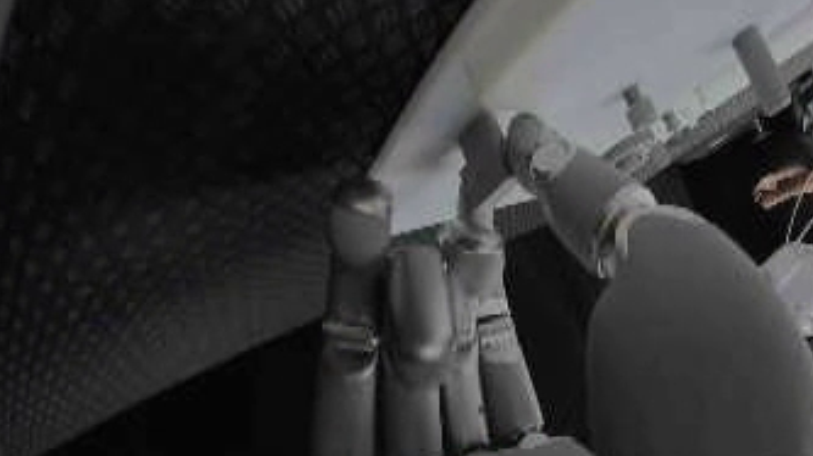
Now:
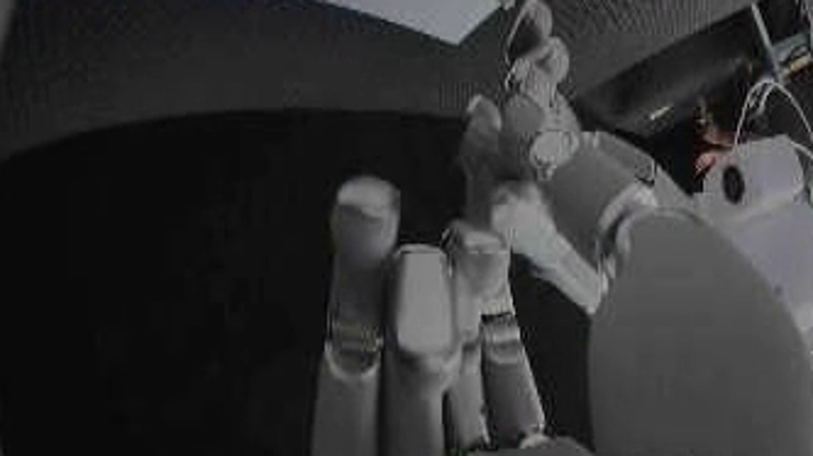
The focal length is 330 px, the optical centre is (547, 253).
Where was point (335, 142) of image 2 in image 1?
[516, 260]
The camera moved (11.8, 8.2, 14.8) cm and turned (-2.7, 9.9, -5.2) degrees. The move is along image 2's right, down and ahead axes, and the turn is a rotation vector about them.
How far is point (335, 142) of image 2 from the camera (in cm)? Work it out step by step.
In image 1: (516, 260)
Lens distortion: too large to triangulate
Depth ≈ 33.3 cm
